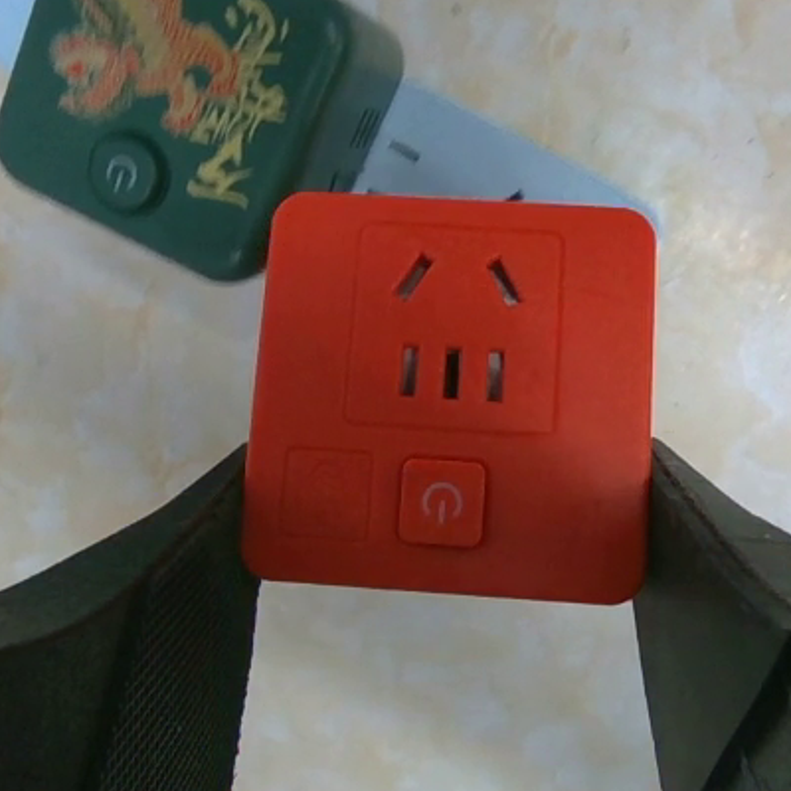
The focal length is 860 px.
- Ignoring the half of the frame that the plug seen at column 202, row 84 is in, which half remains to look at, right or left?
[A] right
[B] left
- A
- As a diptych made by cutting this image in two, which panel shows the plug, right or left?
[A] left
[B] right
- A
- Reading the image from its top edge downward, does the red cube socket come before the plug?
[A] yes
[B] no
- B
